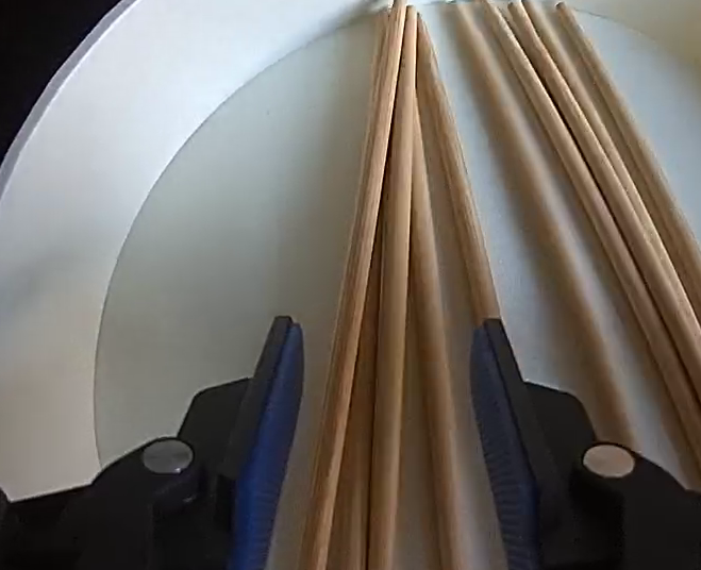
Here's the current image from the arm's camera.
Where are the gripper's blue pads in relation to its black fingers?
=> On the fingers' inner sides
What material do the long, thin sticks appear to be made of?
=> The sticks appear to be made of wood.
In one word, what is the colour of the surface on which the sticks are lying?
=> White
What's the as-the-crow-flies distance from pixel [552, 510] to the spot at [49, 205]? Roughly is fine. Tell me briefly.
=> Just about 13 cm.
Which one is less deep in the scene, the spot at [49, 205] or pixel [159, 468]? Answer in a sentence.
=> Pixel [159, 468] is closer.
